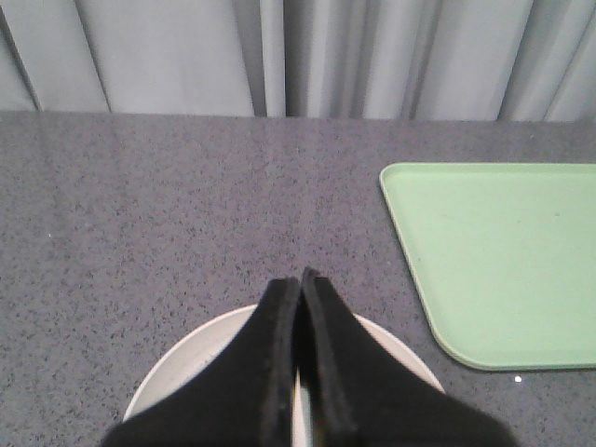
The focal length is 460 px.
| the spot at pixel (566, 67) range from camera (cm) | 62 |
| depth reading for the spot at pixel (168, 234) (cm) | 44 |
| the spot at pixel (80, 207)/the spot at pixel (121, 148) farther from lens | spot at pixel (121, 148) |
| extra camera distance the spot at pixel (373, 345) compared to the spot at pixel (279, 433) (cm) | 2 |
